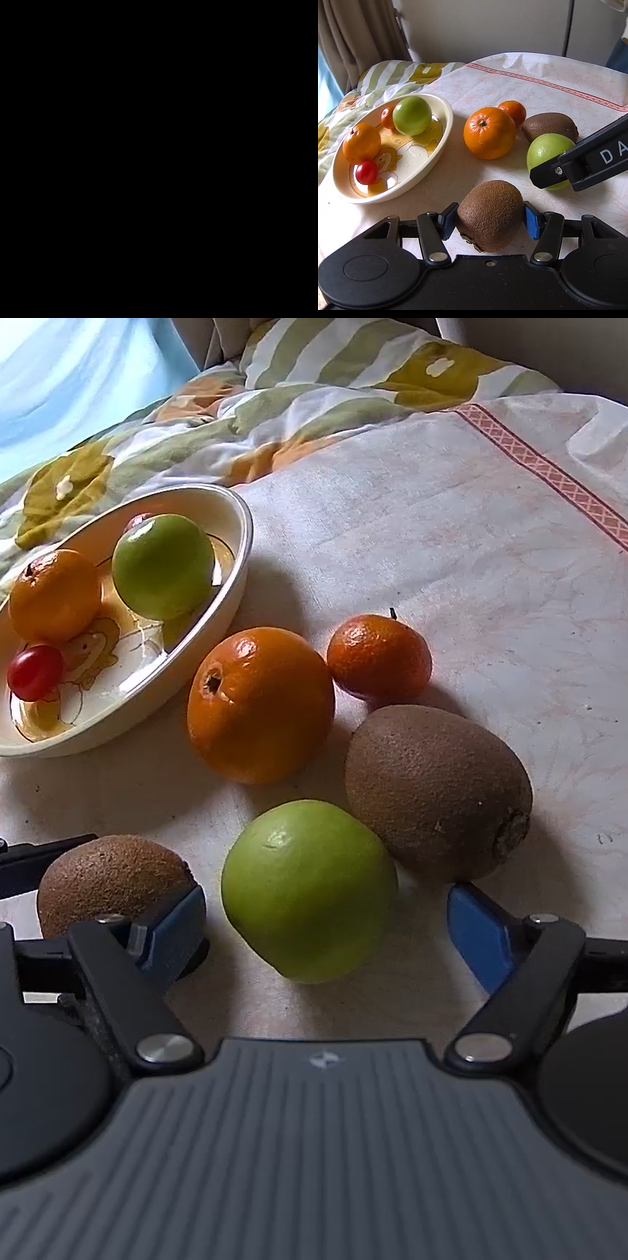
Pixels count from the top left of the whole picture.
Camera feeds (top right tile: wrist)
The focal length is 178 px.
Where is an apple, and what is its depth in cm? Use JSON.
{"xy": [548, 152], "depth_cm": 15.1}
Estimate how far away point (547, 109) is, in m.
0.260
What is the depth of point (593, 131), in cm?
22.4
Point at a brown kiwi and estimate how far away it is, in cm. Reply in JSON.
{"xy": [490, 216], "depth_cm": 11.9}
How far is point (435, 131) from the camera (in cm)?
24.1
